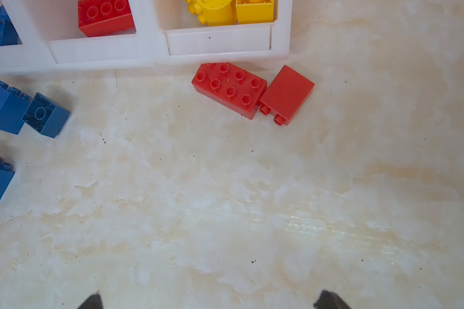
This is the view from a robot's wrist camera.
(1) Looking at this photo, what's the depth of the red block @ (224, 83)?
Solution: It's about 25.5 cm away.
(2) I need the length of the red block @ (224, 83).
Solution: It measures roughly 6.1 cm.
